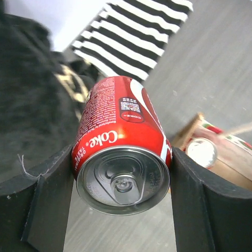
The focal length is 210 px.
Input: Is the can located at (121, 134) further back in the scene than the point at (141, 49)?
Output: No
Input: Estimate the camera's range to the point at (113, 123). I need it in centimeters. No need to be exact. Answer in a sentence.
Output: The depth of the point at (113, 123) is 12 centimeters.
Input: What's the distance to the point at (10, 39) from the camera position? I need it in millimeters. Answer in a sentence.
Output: The camera sees the point at (10, 39) at a depth of 270 millimeters.
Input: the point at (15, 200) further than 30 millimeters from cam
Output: Yes
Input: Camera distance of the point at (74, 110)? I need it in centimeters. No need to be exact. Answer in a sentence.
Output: The point at (74, 110) has a depth from the camera of 39 centimeters.
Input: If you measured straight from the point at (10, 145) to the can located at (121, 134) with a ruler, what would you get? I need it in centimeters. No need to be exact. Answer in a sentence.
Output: Going straight from the point at (10, 145) to the can located at (121, 134) covers 23 centimeters.
